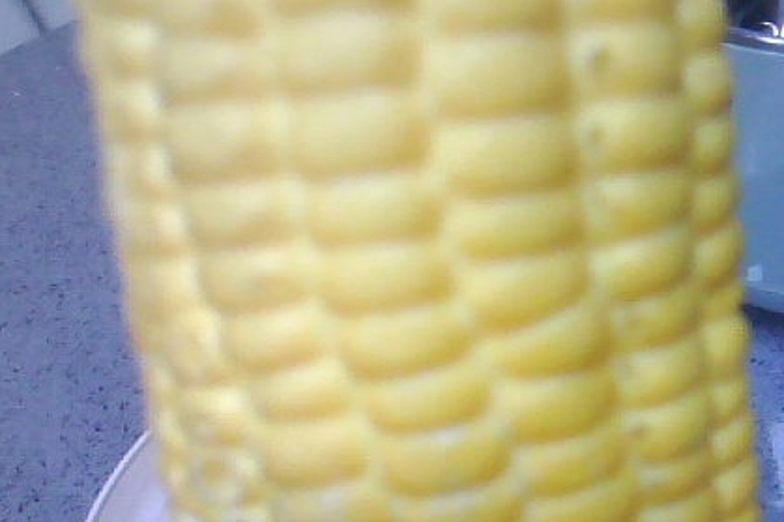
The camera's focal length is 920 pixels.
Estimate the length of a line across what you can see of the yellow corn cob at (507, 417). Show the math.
Actual size ≈ 4.8 cm
Opposite edges: (157, 441), (747, 402)
Apparent size = √((747 - 157)² + (441 - 402)²) = 591 px
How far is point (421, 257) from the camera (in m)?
0.063
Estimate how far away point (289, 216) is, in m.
0.062
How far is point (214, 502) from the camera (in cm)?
7.1
